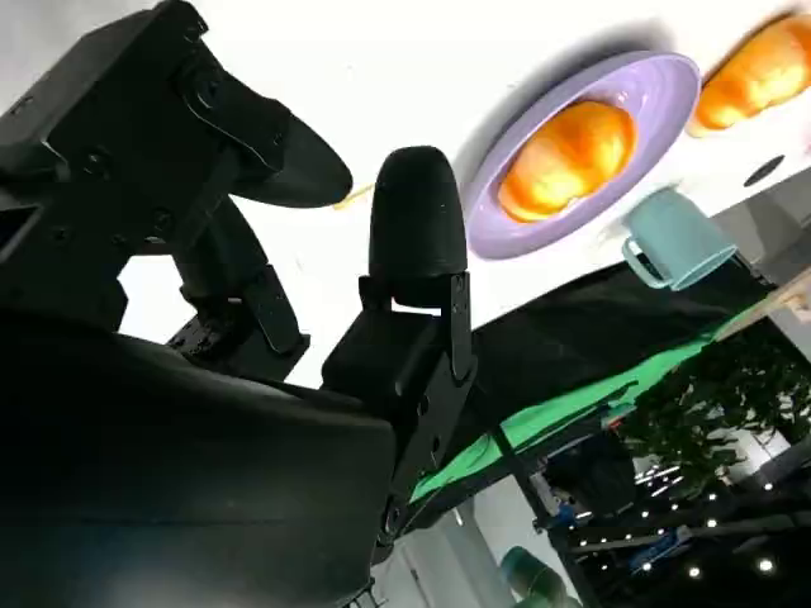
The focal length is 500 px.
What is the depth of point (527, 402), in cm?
94.0
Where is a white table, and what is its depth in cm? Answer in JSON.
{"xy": [418, 75], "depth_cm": 24.8}
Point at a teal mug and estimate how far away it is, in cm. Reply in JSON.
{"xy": [679, 246], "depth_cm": 52.9}
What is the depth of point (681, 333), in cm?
100.9
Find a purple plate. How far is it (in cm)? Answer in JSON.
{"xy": [658, 88], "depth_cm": 34.9}
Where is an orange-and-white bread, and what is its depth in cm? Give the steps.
Position in the image: (567, 160)
Endpoints: (503, 211), (626, 113)
Apparent size = √((626 − 503)² + (211 − 113)²) = 157 px
Actual size ≈ 10.3 cm
Depth = focal length × actual size / apparent size = 500 × 10.3 / 157 = 32.8 cm
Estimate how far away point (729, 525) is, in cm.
468.8
